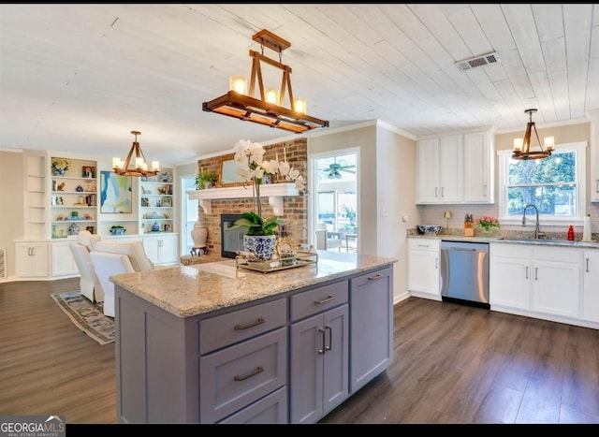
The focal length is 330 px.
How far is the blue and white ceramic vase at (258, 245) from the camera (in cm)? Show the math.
Endpoints: (243, 247), (275, 247)
Physical size ≈ 20.8 cm
Apparent size = 275 − 243 = 32 px
Depth = focal length × physical size ÷ apparent size = 330 × 20.8 ÷ 32 = 214.5 cm
